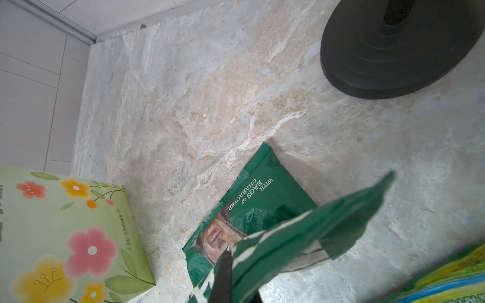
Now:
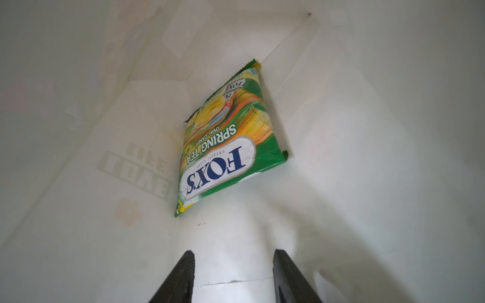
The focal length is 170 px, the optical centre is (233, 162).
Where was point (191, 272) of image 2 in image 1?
on the gripper
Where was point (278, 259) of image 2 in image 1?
on the gripper
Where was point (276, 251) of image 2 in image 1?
on the gripper
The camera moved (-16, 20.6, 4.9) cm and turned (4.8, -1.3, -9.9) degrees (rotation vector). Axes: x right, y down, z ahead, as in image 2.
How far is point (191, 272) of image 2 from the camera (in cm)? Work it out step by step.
Same point in image 1: it moves with the camera, so can't triangulate
Estimated depth ≈ 8.3 cm
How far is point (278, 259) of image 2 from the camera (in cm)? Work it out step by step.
Same point in image 1: it moves with the camera, so can't triangulate
Estimated depth ≈ 8.0 cm
